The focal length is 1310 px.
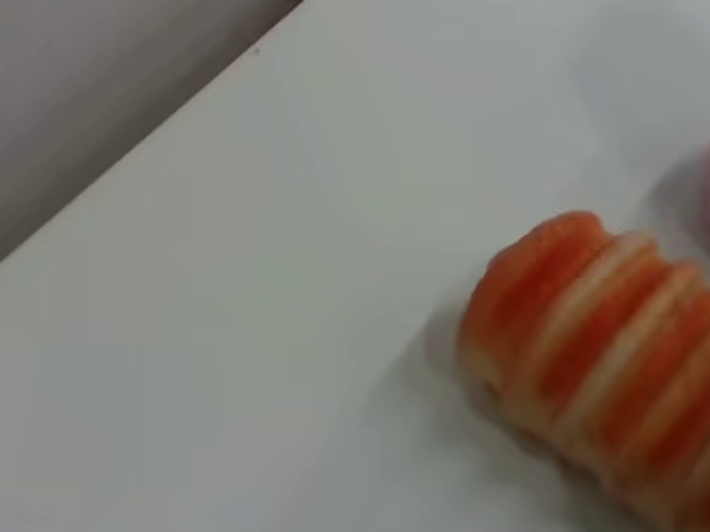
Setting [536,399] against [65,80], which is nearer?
[536,399]

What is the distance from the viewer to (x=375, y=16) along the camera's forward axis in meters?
0.424

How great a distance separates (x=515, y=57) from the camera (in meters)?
0.418

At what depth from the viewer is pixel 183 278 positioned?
1.175ft

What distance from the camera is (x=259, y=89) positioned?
1.320 feet

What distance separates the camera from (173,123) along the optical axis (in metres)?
0.391

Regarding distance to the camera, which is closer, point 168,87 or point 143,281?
point 143,281

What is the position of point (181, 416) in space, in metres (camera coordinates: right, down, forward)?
(-0.044, 0.039, 0.333)

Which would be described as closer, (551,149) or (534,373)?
(534,373)

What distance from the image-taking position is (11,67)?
0.356 metres

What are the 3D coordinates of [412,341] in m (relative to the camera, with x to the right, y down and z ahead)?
(0.015, 0.020, 0.353)

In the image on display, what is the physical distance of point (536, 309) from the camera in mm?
320

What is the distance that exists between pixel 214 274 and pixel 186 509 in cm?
7.1

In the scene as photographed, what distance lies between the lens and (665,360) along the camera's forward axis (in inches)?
12.28

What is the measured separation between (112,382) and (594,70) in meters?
0.183

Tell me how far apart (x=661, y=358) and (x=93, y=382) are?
5.56 inches

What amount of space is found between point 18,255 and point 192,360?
60mm

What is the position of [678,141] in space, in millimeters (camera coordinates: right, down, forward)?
(96, -37, 403)

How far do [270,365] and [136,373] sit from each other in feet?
0.116

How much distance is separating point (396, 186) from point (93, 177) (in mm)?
103

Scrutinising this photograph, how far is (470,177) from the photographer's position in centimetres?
38.8
